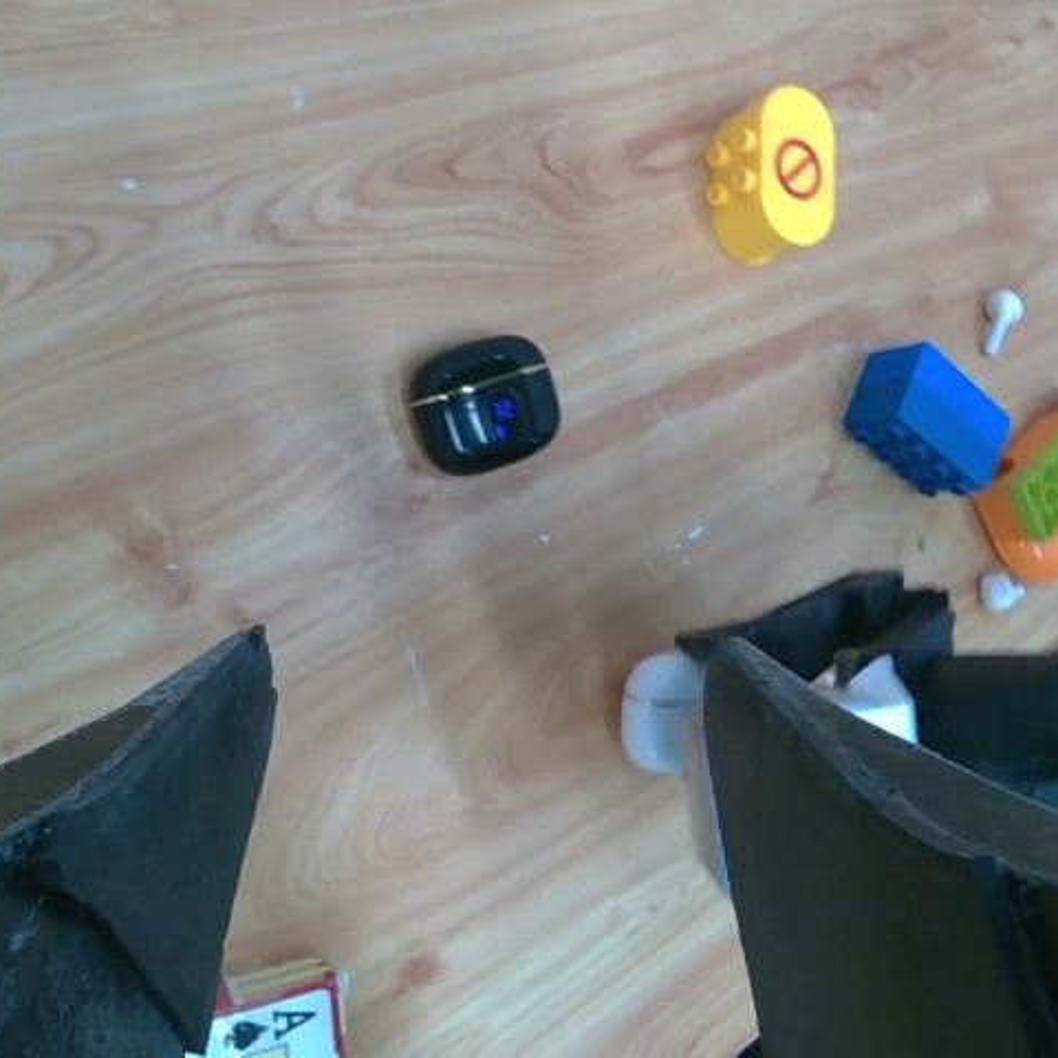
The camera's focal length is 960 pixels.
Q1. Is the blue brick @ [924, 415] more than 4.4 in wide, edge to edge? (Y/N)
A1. N

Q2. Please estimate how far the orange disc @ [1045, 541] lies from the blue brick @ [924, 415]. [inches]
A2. 4.2 in

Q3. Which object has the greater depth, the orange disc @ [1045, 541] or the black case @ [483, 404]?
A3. the orange disc

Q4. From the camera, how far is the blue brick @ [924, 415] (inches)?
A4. 16.0 in

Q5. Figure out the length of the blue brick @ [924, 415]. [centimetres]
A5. 7.7 cm

